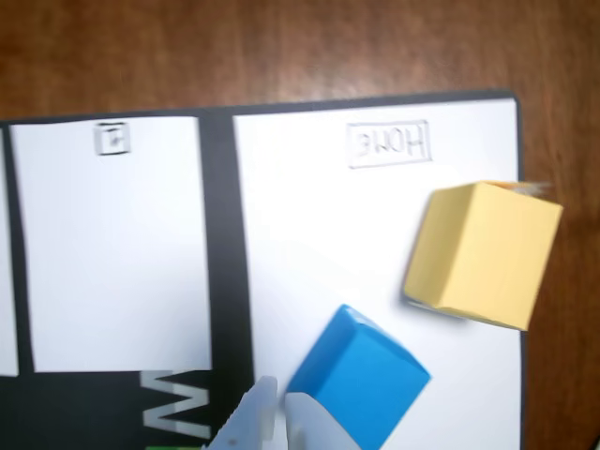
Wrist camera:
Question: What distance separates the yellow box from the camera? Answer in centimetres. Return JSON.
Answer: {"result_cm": 13.6}

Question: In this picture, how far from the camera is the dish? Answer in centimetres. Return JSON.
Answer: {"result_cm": null}

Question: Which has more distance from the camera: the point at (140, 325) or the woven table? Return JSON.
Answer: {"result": null}

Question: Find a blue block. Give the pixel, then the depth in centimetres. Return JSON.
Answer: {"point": [361, 380], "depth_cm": 14.4}

